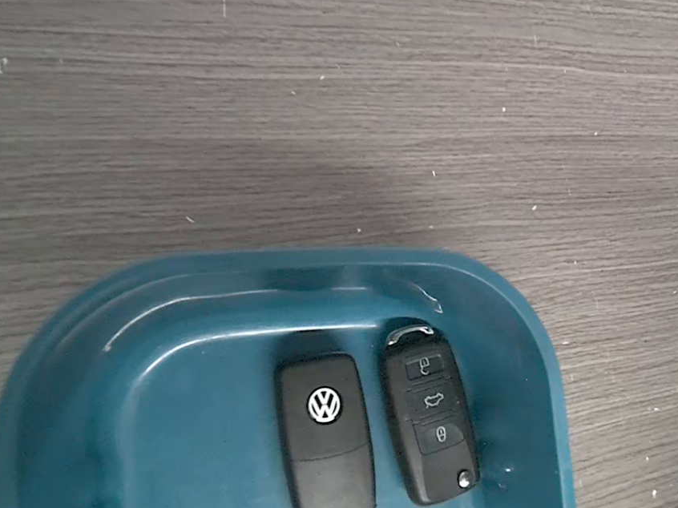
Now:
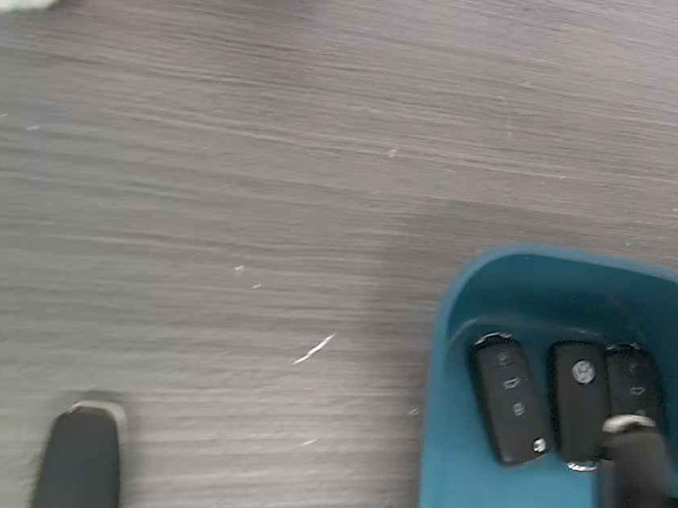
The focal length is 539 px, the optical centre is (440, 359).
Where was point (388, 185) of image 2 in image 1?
[3, 127]
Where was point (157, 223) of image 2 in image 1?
out of view
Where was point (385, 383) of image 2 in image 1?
hidden
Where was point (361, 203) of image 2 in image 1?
out of view
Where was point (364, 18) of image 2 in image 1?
out of view
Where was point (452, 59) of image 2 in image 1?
out of view
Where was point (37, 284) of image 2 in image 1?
out of view
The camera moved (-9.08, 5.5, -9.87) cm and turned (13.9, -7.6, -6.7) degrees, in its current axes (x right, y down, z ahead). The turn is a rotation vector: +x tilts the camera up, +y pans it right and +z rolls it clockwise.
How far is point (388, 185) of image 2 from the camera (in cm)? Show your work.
Same point in image 1: (3, 127)
Lens distortion: small, but non-square pixels can throw off triangulation
Depth by eye ≈ 32.5 cm
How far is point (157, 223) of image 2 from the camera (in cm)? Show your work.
Same point in image 1: out of view, so can't triangulate
Depth by eye ≈ 28.3 cm
